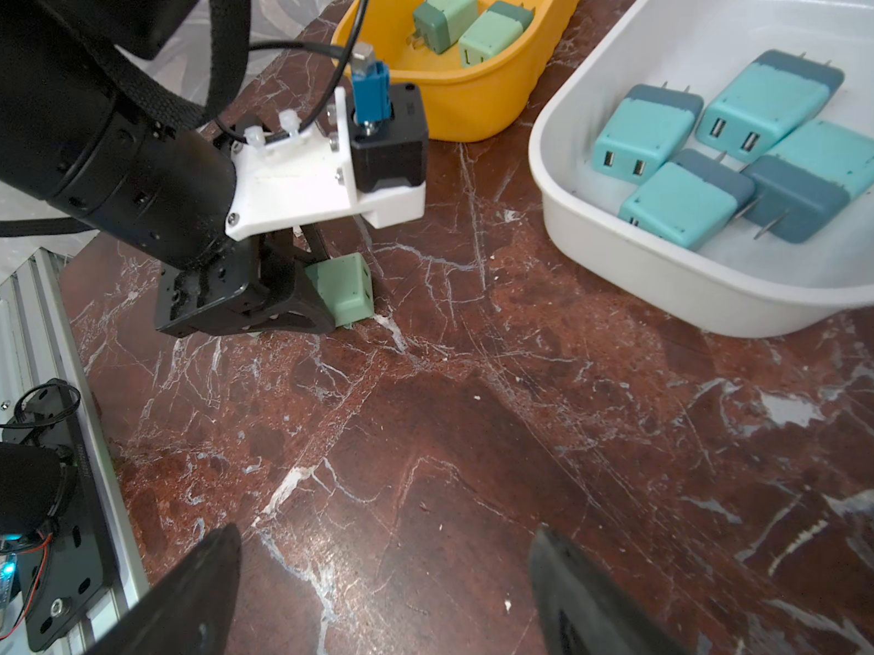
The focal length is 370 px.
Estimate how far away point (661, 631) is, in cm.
6.3
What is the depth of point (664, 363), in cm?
19.8
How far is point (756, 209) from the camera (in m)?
0.198
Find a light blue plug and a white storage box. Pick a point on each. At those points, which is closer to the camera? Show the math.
Light blue plug: at (782, 90), depth ≈ 20.0 cm
White storage box: at (749, 287), depth ≈ 14.1 cm
Compare the depths: 14.1 < 20.0
Answer: white storage box
